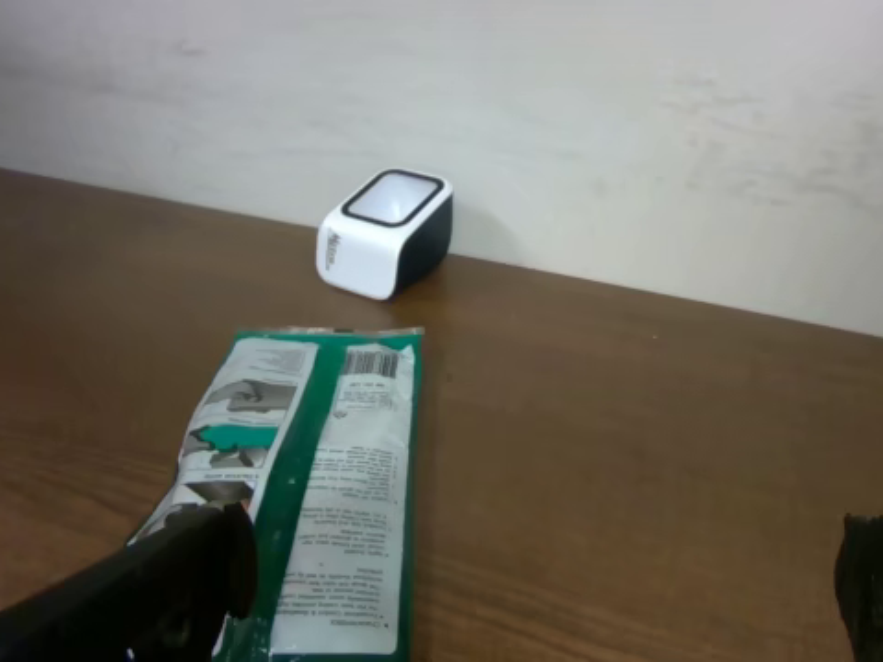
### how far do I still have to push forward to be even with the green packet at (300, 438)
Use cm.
20.9 cm

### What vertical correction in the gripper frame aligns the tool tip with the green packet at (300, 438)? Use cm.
12.6 cm down

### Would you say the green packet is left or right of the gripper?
left

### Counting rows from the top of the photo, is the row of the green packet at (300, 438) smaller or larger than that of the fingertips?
smaller

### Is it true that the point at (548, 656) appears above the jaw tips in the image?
no

